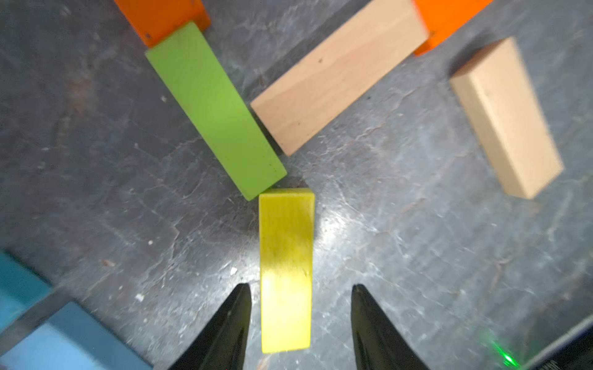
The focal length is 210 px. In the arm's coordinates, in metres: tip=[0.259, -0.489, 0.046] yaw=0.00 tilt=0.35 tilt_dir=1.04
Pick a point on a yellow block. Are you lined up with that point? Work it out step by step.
Yellow block: pixel (287, 206)
Spot straight below the gripper: (292, 270)
Offset right in the picture ≈ -0.002 m
Offset up in the picture ≈ 0.036 m
Picture right, in the arm's axes = (cos(yaw), sin(yaw)) = (cos(0.00), sin(0.00)) = (1.000, 0.000)
Picture up, in the arm's axes = (-sin(yaw), cos(yaw)) = (0.000, 1.000)
Move = offset right · picture right + offset up · picture up = -0.002 · (1.000, 0.000) + 0.036 · (0.000, 1.000) = (-0.002, 0.036) m
New position = tip + move = (0.259, -0.489) + (-0.002, 0.036) = (0.257, -0.453) m
Length of the move = √((-0.002)² + 0.036²) = 0.036 m
Lined up (within 0.02 m)? 0.036 ≥ 0.02, so no
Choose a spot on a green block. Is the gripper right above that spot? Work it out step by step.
Green block: pixel (182, 58)
Spot straight below the gripper: (292, 270)
Offset right in the picture ≈ -0.047 m
Offset up in the picture ≈ 0.100 m
Picture right, in the arm's axes = (cos(yaw), sin(yaw)) = (cos(0.00), sin(0.00)) = (1.000, 0.000)
Picture up, in the arm's axes = (-sin(yaw), cos(yaw)) = (0.000, 1.000)
Move = offset right · picture right + offset up · picture up = -0.047 · (1.000, 0.000) + 0.100 · (0.000, 1.000) = (-0.047, 0.100) m
New position = tip + move = (0.259, -0.489) + (-0.047, 0.100) = (0.212, -0.389) m
Length of the move = √((-0.047)² + 0.100²) = 0.110 m
Lined up (within 0.02 m)? 0.110 ≥ 0.02, so no
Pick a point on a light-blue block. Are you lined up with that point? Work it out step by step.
Light-blue block: pixel (71, 343)
Spot straight below the gripper: (292, 270)
Offset right in the picture ≈ -0.109 m
Offset up in the picture ≈ -0.024 m
Picture right, in the arm's axes = (cos(yaw), sin(yaw)) = (cos(0.00), sin(0.00)) = (1.000, 0.000)
Picture up, in the arm's axes = (-sin(yaw), cos(yaw)) = (0.000, 1.000)
Move = offset right · picture right + offset up · picture up = -0.109 · (1.000, 0.000) + (-0.024) · (0.000, 1.000) = (-0.109, -0.024) m
New position = tip + move = (0.259, -0.489) + (-0.109, -0.024) = (0.150, -0.513) m
Length of the move = √((-0.109)² + (-0.024)²) = 0.112 m
Lined up (within 0.02 m)? 0.112 ≥ 0.02, so no
